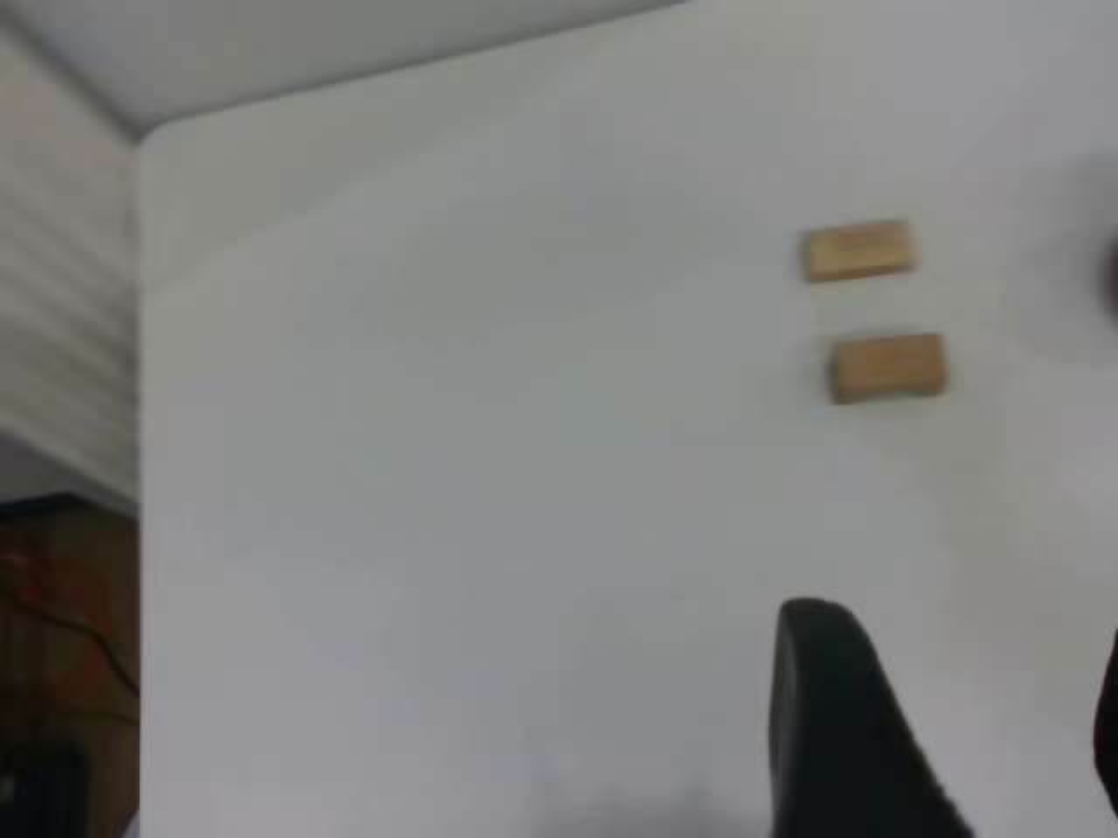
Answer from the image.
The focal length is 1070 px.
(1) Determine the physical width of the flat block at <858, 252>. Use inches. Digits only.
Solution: 1.3
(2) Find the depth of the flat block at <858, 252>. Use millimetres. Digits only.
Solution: 652
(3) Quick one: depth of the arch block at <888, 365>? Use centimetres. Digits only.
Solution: 61.1
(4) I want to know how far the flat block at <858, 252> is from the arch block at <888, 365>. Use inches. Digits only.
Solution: 3.3
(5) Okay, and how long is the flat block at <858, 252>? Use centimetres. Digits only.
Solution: 6.4
